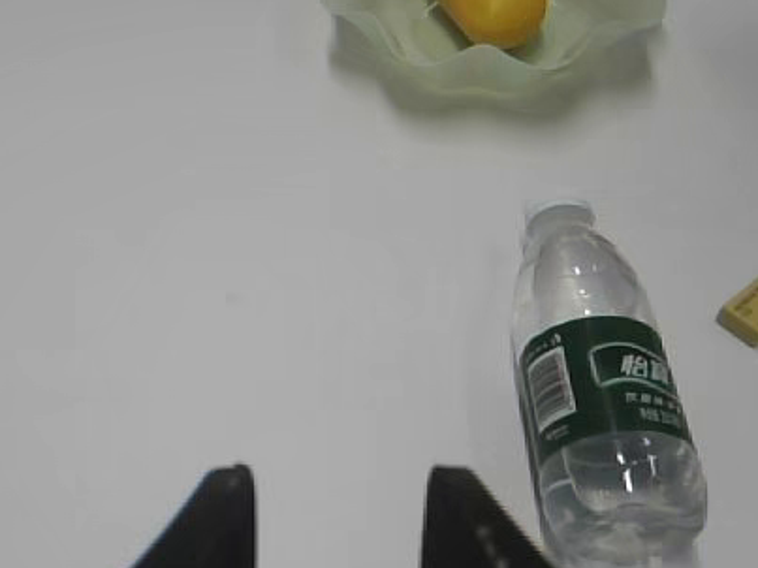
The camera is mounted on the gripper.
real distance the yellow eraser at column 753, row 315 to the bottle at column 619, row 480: 6 in
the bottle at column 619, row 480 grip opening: 2 in
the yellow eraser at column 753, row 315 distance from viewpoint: 17 in
